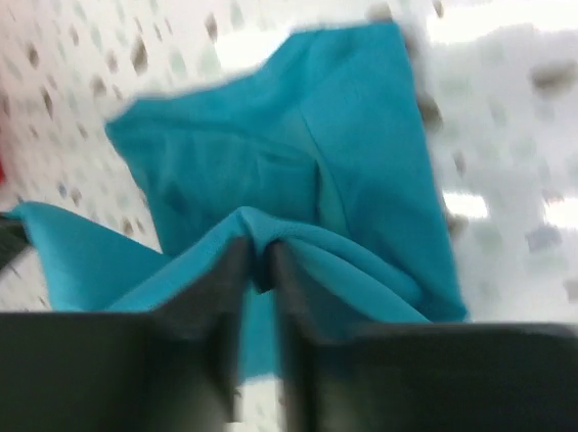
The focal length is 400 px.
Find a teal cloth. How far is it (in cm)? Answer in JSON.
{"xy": [302, 152], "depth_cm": 25.8}
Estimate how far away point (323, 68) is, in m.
0.238
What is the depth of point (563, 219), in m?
0.210
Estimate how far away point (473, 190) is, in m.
0.228
